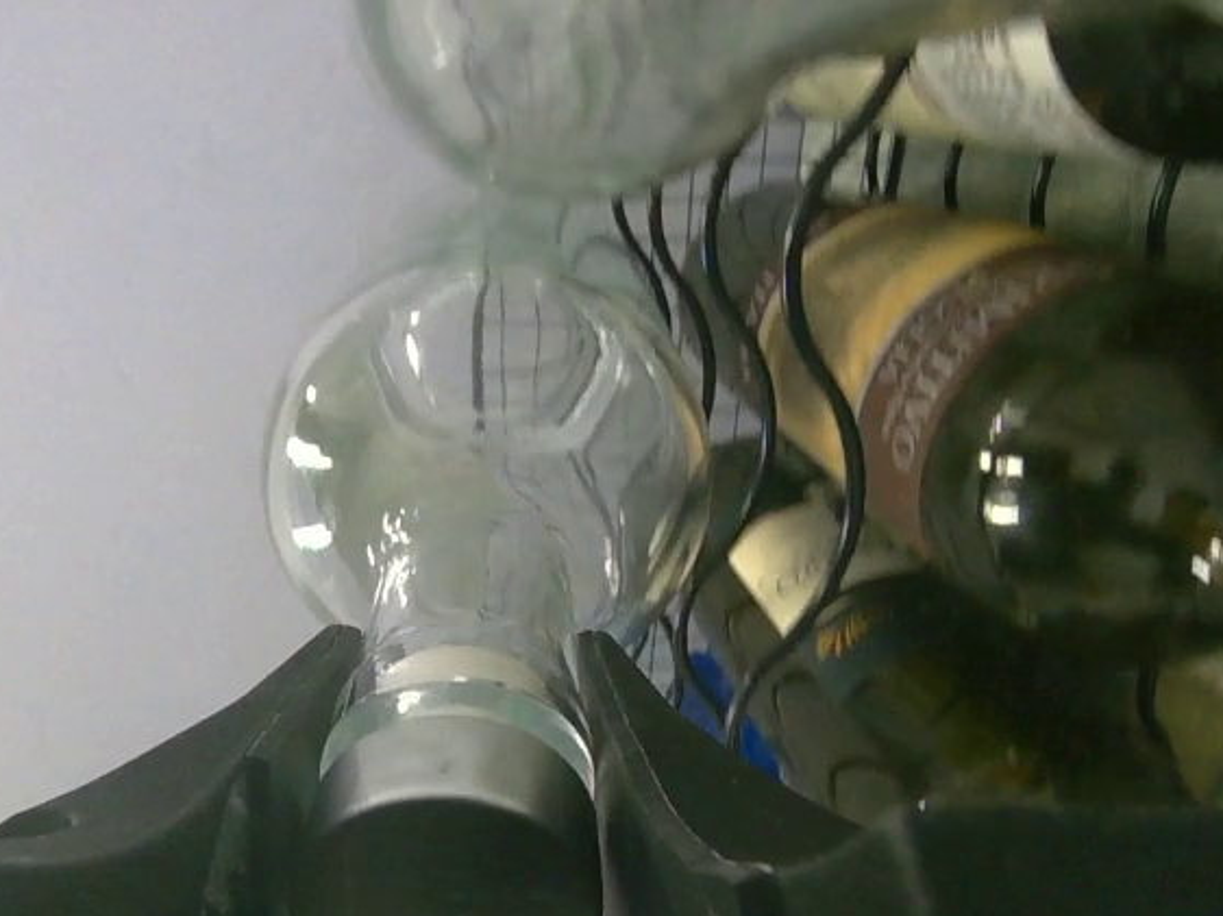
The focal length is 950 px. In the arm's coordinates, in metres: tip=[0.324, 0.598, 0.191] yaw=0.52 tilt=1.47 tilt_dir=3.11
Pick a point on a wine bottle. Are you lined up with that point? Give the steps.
Wine bottle: pixel (1171, 85)
Going straight down, the gripper lands at: (1121, 603)
Error right in the picture ≈ -0.009 m (as if seen from straight overhead; perspective puts the point's pixel right of the landing spot)
Error up in the picture ≈ 0.081 m
Picture right, in the arm's axes = (cos(yaw), sin(yaw)) = (cos(0.52), sin(0.52)) = (0.868, 0.497)
Picture up, in the arm's axes = (-sin(yaw), cos(yaw)) = (-0.497, 0.868)
Move = error right * picture right + error up * picture up = -0.009 * (0.868, 0.497) + 0.081 * (-0.497, 0.868) = (-0.048, 0.066) m
New position = tip + move = (0.324, 0.598) + (-0.048, 0.066) = (0.276, 0.664) m
Distance to move = sqrt((-0.048)^2 + 0.066^2) = 0.082 m
Lined up (within 0.02 m)? 0.082 >= 0.02, so no
